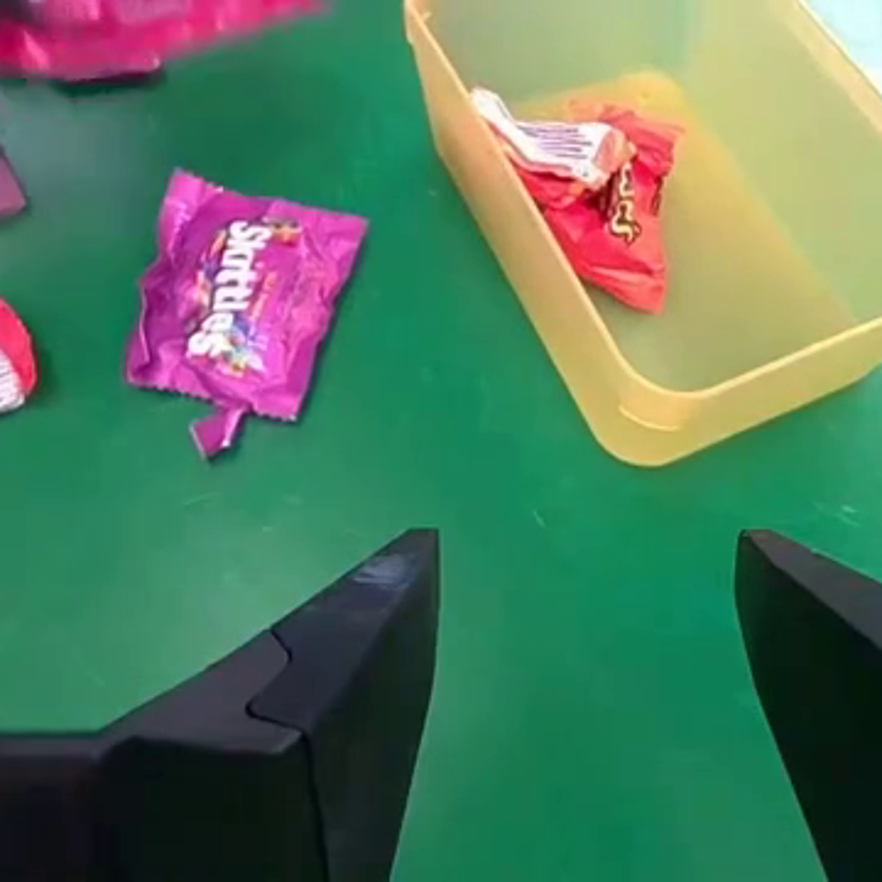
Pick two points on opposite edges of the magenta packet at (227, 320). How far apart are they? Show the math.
True size ≈ 6.2 cm
Opposite edges: (143, 296), (317, 347)
Size in the image = √((317 - 143)² + (347 - 296)²) = 181 px
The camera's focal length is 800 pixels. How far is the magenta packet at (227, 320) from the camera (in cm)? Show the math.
Distance = focal length · true size / size in the image = 800 · 6.2 / 181 = 27.4 cm
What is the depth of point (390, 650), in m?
0.08
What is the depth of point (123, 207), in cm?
29.1
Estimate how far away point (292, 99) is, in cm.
32.0
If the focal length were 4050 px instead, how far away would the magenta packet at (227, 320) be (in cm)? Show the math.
Distance = focal length · true size / size in the image = 4050 · 6.2 / 181 = 138.7 cm
